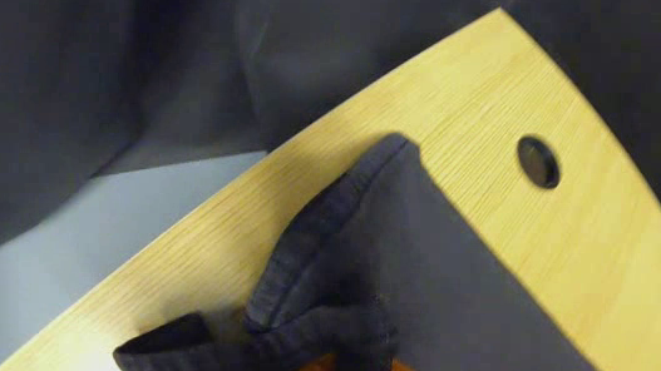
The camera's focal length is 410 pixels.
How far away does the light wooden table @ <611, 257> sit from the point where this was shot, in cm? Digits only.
32.9
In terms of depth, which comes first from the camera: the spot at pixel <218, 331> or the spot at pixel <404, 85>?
spot at pixel <218, 331>
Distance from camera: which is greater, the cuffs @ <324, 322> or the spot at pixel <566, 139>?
spot at pixel <566, 139>
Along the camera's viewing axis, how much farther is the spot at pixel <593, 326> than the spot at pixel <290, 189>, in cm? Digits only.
5.3
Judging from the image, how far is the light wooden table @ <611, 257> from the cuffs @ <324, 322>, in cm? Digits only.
33.5
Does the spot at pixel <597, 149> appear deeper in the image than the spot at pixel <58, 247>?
no
